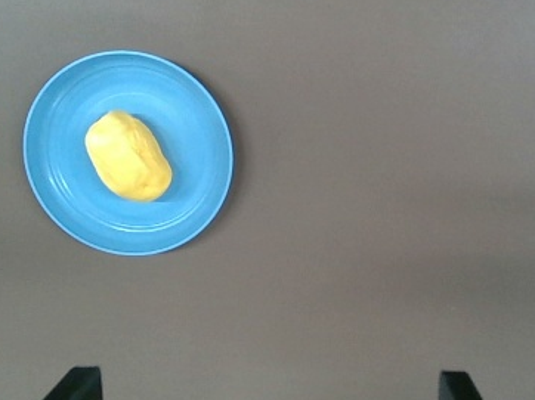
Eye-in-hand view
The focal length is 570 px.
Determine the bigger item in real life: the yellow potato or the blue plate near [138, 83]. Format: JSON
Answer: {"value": "blue plate"}
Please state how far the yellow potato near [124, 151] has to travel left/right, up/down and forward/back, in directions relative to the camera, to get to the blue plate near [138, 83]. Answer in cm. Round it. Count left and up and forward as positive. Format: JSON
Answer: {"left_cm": 0, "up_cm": 7, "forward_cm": 3}
